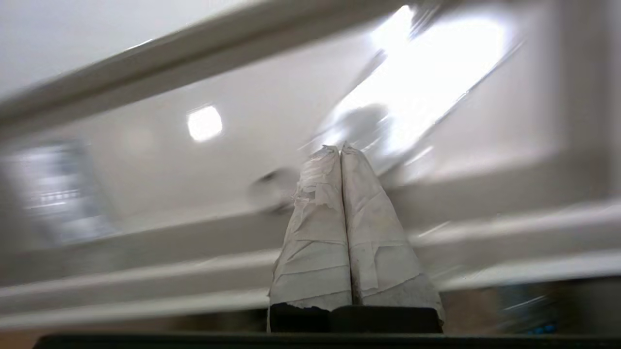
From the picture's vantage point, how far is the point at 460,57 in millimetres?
412

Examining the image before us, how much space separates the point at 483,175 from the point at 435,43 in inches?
7.68

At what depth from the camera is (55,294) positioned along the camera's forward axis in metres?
0.441

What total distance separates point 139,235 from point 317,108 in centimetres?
39.5

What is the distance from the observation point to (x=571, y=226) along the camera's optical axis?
0.305m

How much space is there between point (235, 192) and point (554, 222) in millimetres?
436

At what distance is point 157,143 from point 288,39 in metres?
0.280

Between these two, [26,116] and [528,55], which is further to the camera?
[26,116]

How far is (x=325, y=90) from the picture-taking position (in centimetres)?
45.6

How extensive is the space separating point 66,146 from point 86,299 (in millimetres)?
303

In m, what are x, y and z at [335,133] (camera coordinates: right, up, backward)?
(0.036, 0.064, -0.470)

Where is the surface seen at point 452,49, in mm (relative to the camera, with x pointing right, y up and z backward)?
(187, 169, -411)

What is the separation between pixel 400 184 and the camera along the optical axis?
472mm

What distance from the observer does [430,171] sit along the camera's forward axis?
1.519 feet

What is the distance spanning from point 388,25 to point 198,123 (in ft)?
1.057

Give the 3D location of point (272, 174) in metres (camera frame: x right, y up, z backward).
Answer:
(-0.063, 0.003, -0.507)

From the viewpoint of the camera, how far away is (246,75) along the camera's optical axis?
18.44 inches

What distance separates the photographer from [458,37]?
1.328 ft

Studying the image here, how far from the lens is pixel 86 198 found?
58.9cm

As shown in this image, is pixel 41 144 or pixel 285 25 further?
pixel 41 144
